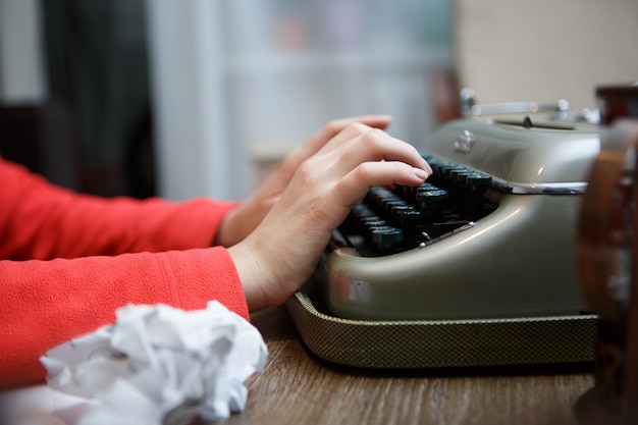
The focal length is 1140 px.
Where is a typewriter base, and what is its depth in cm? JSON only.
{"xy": [442, 339], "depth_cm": 70.9}
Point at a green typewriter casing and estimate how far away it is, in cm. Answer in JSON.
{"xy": [468, 265], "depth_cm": 72.4}
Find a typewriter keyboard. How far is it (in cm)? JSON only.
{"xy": [419, 211], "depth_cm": 78.1}
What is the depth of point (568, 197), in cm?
72.5
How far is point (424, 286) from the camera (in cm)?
72.3
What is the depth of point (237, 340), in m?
0.659
